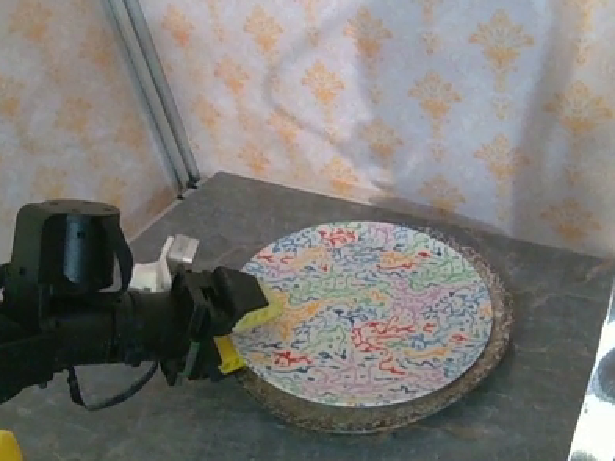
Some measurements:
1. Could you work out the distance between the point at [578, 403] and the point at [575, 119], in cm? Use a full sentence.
Taking depth into account, the point at [578, 403] and the point at [575, 119] are 25.1 centimetres apart.
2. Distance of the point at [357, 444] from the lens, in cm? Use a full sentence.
The distance between the camera and the point at [357, 444] comes out to 50.1 centimetres.
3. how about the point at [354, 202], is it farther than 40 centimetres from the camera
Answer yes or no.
Yes.
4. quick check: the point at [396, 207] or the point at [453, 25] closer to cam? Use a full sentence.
Out of the point at [396, 207] and the point at [453, 25], closest to the camera is the point at [453, 25].
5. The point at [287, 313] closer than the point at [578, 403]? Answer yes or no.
No.
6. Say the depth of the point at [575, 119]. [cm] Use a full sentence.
Judging by eye, the point at [575, 119] is 54.7 centimetres from the camera.
